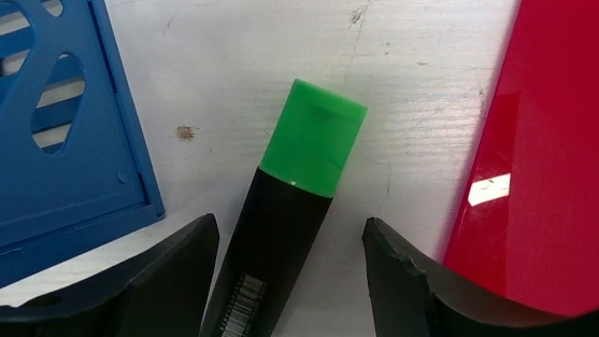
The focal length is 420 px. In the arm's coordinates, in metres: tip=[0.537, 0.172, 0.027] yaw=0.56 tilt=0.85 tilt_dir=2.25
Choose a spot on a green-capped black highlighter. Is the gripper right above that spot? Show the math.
Green-capped black highlighter: at (284, 221)
Spot straight below the gripper: (290, 228)
Error right in the picture: about 0.000 m
Error up in the picture: about 0.004 m
Picture right, in the arm's axes = (cos(yaw), sin(yaw)) = (cos(0.56), sin(0.56)) = (0.847, 0.531)
Picture up, in the arm's axes = (-sin(yaw), cos(yaw)) = (-0.531, 0.847)
Move = error right * picture right + error up * picture up = 0.000 * (0.847, 0.531) + 0.004 * (-0.531, 0.847) = (-0.002, 0.003) m
New position = tip + move = (0.537, 0.172) + (-0.002, 0.003) = (0.535, 0.175) m
Distance to move = sqrt((-0.002)^2 + 0.003^2) = 0.004 m
Lined up (within 0.02 m)? 0.004 < 0.02, so yes
